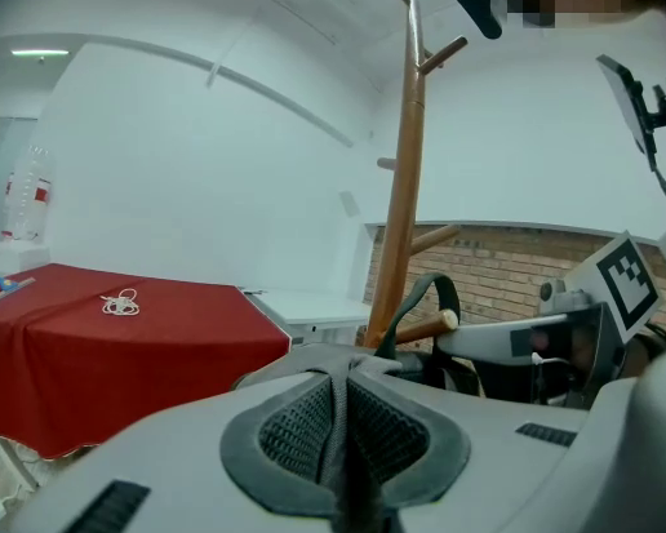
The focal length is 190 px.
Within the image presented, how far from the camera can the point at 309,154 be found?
4.473ft

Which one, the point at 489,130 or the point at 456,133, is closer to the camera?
the point at 489,130

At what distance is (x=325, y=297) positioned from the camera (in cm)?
142.9

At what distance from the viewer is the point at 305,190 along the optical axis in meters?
1.389

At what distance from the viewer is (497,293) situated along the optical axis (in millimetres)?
921

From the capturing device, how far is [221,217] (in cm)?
107.2

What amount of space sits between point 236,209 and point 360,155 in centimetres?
119.9

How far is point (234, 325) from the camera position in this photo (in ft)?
1.879

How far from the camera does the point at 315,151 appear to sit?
1.390 metres

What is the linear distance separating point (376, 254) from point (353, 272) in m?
0.260

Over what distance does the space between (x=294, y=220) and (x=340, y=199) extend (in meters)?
0.457

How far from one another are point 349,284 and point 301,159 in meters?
1.049

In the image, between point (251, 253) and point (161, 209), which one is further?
point (251, 253)

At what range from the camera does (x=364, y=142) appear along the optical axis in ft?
5.438

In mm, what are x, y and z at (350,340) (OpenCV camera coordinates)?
(156, 668, 1692)

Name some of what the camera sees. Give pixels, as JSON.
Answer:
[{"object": "peg", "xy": [442, 323]}]

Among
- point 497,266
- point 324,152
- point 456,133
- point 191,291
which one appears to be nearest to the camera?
point 191,291

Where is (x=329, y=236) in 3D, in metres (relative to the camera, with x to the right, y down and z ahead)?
(-0.027, -0.241, 1.571)
